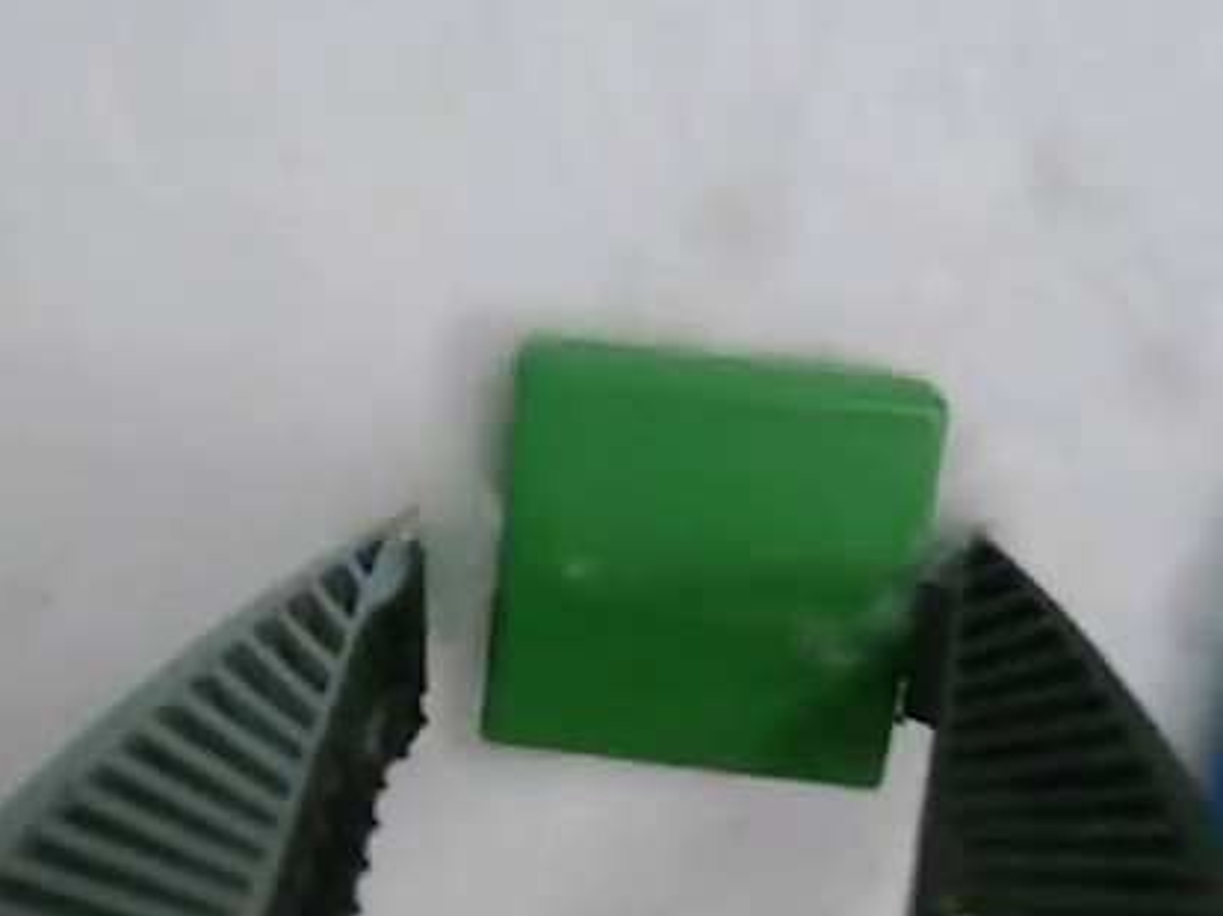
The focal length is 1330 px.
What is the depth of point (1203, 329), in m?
0.108
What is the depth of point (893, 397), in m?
0.106
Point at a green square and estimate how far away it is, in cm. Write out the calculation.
Location: (713, 533)
Edges: (502, 537), (910, 582)
Size in pixels = √((910 − 502)² + (582 − 537)²) = 410 px
True size ≈ 3.3 cm
Depth = focal length × true size / size in pixels = 1330 × 3.3 / 410 = 10.7 cm
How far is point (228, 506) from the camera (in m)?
0.117
